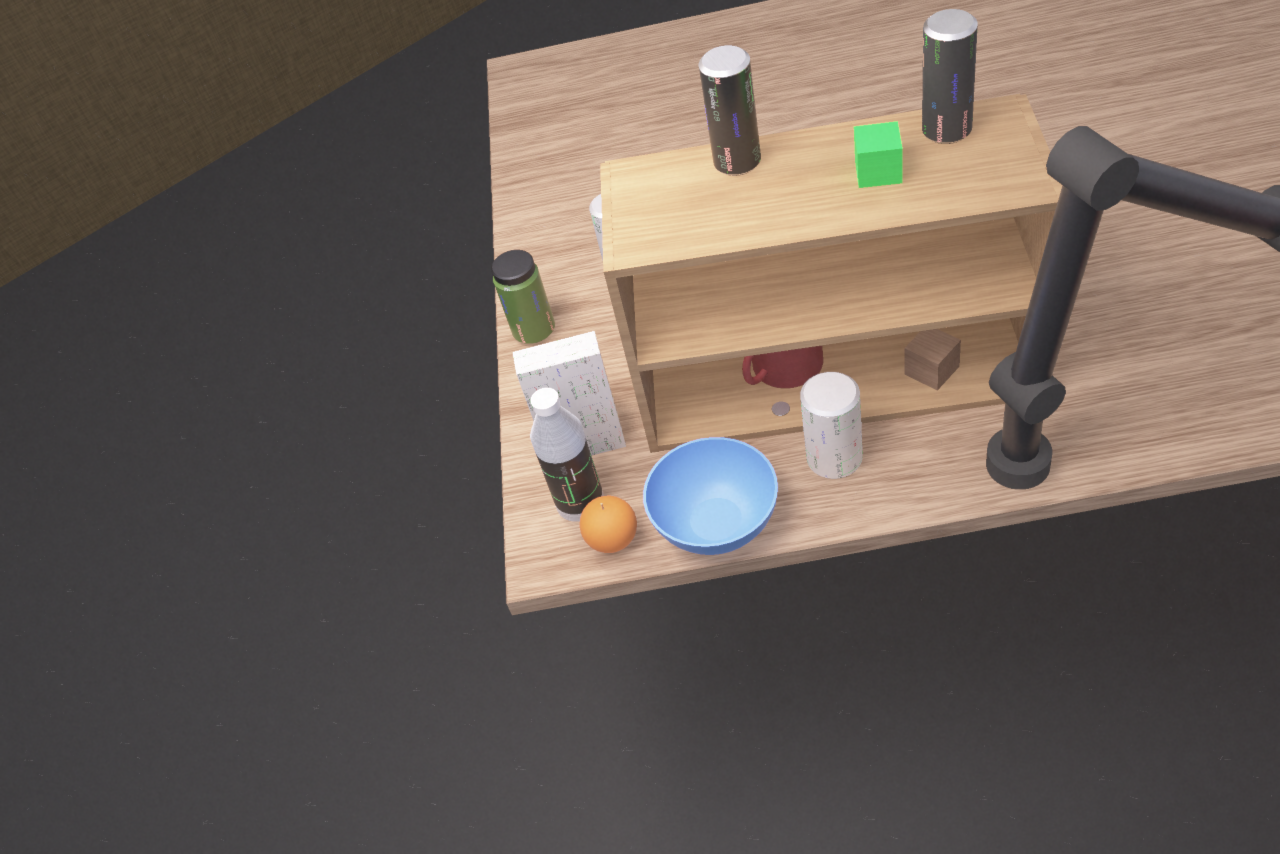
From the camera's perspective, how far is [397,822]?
6.906 ft

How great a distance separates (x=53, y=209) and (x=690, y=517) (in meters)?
2.59

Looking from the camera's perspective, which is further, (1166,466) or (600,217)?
(600,217)

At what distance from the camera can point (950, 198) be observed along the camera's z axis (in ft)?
4.07

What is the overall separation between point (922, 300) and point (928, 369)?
4.62 inches

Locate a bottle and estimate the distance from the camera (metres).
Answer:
(563,455), 1.344 metres

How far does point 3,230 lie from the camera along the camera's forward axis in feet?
10.57

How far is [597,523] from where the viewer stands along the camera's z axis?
1.36 m

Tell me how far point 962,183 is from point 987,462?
0.32 metres

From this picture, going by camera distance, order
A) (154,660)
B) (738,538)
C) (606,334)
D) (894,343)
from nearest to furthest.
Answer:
(738,538), (894,343), (606,334), (154,660)

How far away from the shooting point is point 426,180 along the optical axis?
3282 mm

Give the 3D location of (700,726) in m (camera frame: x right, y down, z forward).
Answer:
(0.107, 0.528, 2.124)

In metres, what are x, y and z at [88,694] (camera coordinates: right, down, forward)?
(-1.093, 0.530, 2.387)

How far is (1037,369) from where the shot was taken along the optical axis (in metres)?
1.23

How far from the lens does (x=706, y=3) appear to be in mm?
3611

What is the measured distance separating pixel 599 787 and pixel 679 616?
35.8 cm

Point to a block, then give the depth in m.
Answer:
[932, 357], 1.433 m

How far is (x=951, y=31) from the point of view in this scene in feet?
3.93

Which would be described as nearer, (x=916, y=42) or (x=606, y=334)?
(x=606, y=334)
